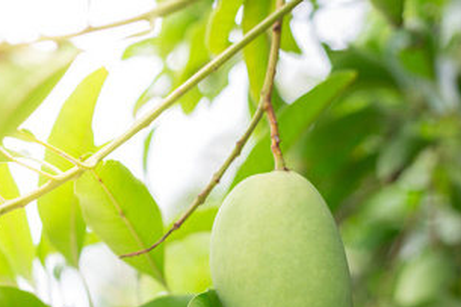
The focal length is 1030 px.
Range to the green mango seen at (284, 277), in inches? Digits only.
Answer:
19.4
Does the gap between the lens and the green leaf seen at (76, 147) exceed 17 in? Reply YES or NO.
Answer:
YES
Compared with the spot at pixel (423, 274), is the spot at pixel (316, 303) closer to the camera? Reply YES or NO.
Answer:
YES
